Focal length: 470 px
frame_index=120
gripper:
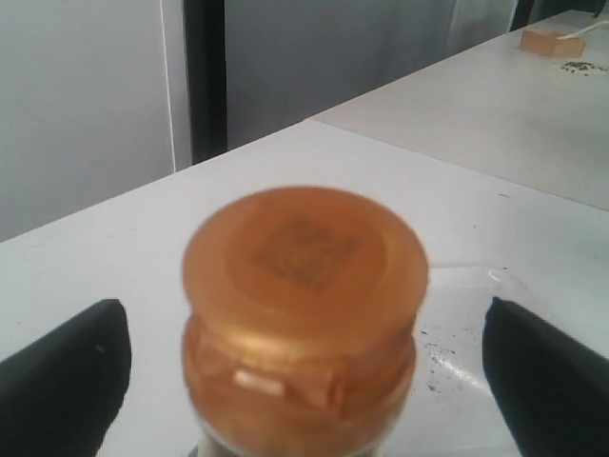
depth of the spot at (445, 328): 16 inches
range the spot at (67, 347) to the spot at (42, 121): 35 inches
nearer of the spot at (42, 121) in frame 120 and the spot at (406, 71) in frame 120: the spot at (42, 121) in frame 120
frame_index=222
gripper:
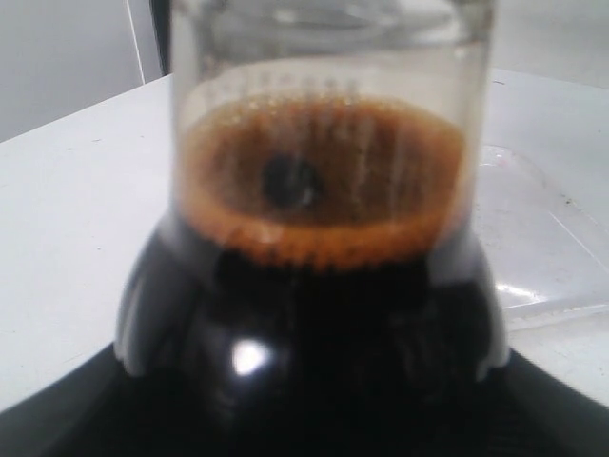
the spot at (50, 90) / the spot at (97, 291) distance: 28 inches
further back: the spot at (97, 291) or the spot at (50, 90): the spot at (50, 90)
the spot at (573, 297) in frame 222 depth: 11 inches
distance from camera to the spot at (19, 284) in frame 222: 12 inches
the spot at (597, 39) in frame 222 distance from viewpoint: 28 inches
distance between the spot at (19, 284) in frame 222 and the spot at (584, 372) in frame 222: 13 inches
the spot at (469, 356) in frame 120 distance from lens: 15 inches
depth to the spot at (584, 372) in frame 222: 10 inches
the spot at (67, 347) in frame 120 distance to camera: 4 inches
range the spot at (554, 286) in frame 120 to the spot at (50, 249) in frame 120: 20 inches
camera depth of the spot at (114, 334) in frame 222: 11 inches
